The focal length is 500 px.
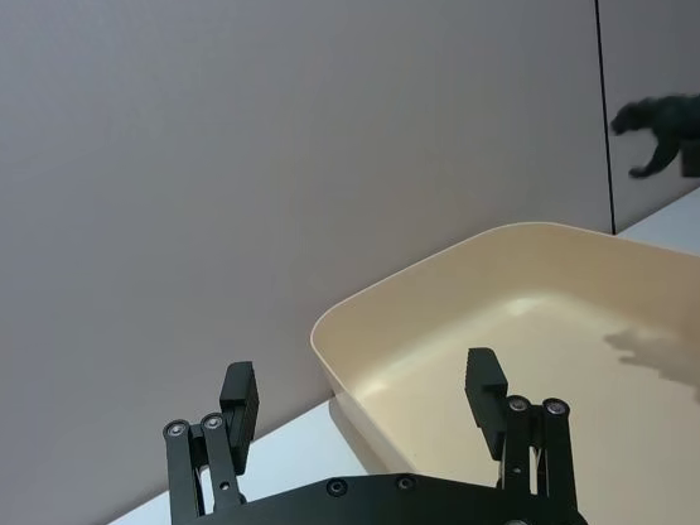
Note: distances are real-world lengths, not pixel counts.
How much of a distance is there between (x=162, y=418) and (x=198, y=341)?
68 millimetres

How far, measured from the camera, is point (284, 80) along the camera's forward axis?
13.70 inches

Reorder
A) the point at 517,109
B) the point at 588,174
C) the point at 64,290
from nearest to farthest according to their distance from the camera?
the point at 64,290, the point at 517,109, the point at 588,174

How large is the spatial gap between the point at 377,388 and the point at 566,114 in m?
0.323

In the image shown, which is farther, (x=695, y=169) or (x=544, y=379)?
(x=544, y=379)

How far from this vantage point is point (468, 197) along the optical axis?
1.517 ft

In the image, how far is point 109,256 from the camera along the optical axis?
324 millimetres

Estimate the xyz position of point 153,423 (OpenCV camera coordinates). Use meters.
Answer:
(-0.152, 0.124, 0.372)

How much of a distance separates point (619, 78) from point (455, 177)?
8.71 inches

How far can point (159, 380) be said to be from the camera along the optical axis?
0.365 metres

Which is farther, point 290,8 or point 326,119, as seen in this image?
point 326,119

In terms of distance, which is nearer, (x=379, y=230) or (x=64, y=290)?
(x=64, y=290)

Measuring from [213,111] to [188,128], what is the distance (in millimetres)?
20

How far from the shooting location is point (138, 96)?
306 millimetres

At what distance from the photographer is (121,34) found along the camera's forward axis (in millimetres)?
292

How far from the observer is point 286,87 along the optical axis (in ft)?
1.151

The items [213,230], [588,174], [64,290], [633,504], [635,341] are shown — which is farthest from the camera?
[588,174]

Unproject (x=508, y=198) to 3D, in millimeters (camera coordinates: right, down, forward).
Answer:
(154, -61, 488)

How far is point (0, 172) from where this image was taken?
0.281 metres

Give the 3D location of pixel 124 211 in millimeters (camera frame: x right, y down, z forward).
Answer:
(-148, -33, 321)

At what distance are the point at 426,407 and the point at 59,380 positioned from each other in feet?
0.865

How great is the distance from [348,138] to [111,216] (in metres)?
0.180

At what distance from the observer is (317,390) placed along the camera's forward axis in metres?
0.436
